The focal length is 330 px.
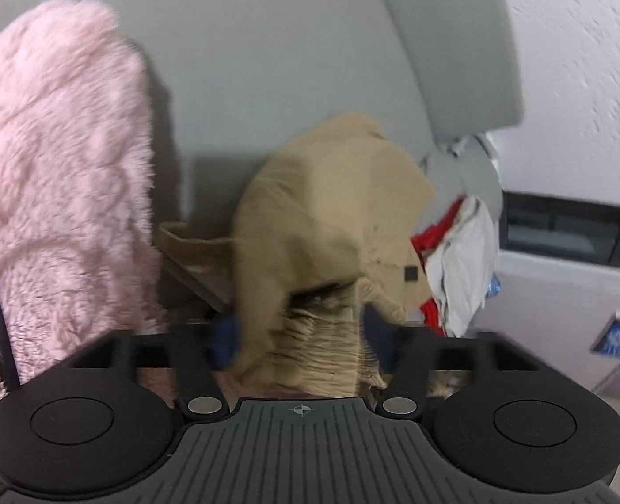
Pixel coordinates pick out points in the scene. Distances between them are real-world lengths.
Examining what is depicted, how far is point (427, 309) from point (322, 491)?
0.663 meters

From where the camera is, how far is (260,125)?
1.067 feet

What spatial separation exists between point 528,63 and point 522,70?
0.100ft

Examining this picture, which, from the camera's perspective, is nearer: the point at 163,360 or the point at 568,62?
the point at 163,360

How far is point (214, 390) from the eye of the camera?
0.219 feet

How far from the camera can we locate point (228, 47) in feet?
0.938

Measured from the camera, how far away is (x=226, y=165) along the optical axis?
30.1 centimetres

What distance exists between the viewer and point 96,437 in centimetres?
4.6

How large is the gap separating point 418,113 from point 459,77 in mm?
153

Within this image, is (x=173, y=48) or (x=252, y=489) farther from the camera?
(x=173, y=48)

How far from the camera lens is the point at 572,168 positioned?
0.782 m

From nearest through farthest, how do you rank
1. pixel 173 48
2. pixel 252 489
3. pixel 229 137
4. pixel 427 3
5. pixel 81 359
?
pixel 252 489
pixel 81 359
pixel 173 48
pixel 229 137
pixel 427 3

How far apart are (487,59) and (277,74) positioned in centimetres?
56.7

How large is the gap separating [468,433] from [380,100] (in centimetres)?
57.6

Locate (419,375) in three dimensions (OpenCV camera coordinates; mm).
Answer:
(26, 30, 74)

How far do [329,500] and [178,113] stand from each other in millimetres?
290

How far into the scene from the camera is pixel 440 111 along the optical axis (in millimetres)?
737

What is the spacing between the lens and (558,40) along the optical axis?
0.522 meters

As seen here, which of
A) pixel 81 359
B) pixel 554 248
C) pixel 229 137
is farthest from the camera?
pixel 554 248

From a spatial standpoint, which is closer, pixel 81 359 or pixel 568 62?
pixel 81 359

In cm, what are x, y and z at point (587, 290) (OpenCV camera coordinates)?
(135.5, 21.4, 121.4)

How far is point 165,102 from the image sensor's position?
0.244 m

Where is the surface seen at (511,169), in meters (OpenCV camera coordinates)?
(0.662, -0.259, 0.937)
